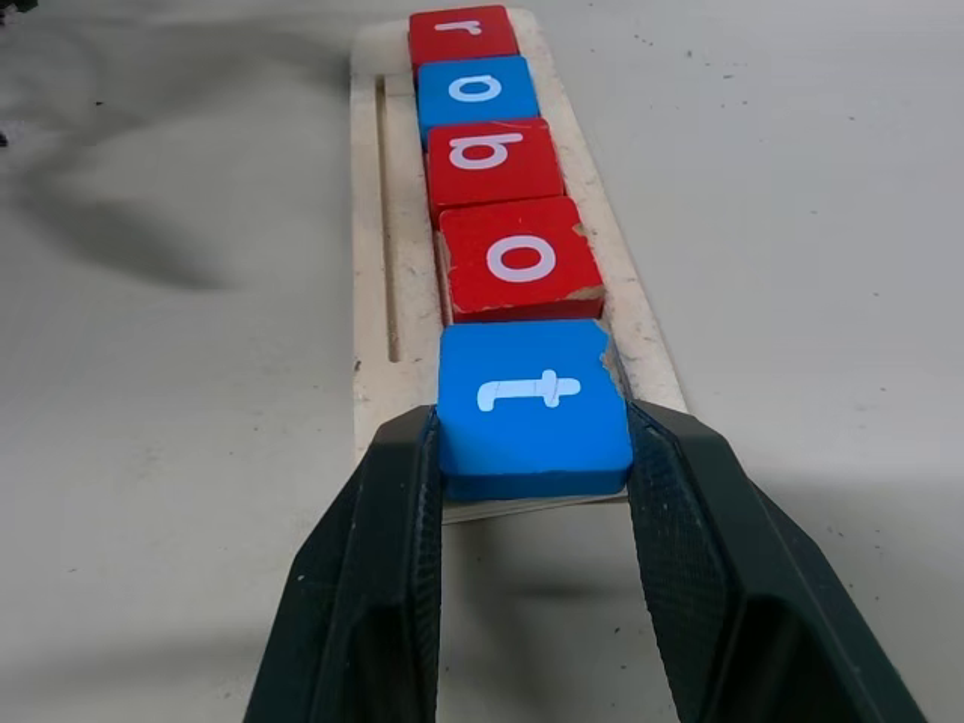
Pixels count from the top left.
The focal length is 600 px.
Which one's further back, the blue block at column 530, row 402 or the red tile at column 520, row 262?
The red tile is further.
